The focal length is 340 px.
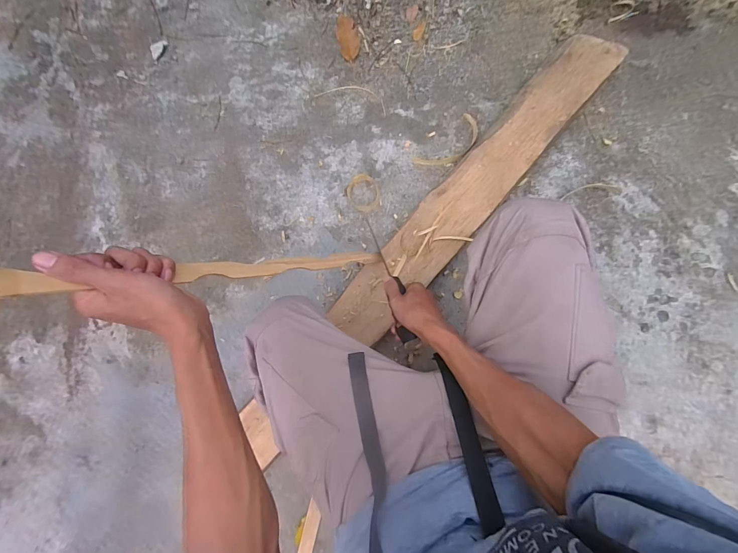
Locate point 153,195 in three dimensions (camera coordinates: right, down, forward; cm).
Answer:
(-52.7, -19.9, 82.2)

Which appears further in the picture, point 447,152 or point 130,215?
point 130,215

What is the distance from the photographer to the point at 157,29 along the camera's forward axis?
0.857 metres

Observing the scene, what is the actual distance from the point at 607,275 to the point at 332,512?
63.7cm

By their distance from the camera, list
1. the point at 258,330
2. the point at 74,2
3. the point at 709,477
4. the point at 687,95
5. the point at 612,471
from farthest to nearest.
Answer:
the point at 74,2 > the point at 687,95 > the point at 709,477 > the point at 258,330 > the point at 612,471

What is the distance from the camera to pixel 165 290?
0.311 metres

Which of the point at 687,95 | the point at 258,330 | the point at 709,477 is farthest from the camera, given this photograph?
the point at 687,95

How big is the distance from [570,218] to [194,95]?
0.884 metres

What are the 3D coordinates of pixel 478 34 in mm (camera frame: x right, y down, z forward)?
(239, -531, 737)

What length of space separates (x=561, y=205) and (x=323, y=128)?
555 millimetres

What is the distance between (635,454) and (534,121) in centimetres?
59.4

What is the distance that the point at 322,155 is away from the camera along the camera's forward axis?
772 millimetres

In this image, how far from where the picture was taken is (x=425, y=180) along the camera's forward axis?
730mm

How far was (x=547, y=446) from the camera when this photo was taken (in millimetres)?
313

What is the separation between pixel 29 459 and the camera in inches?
31.56

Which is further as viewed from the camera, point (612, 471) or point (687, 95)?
point (687, 95)

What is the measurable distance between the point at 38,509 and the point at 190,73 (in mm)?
1101

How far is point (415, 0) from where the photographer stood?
0.766m

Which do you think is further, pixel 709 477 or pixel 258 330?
pixel 709 477

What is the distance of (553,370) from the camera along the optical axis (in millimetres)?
384

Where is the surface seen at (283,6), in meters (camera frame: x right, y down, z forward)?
(-0.206, -0.652, 0.813)

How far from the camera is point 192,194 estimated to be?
813 millimetres

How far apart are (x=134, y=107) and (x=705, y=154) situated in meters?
1.270
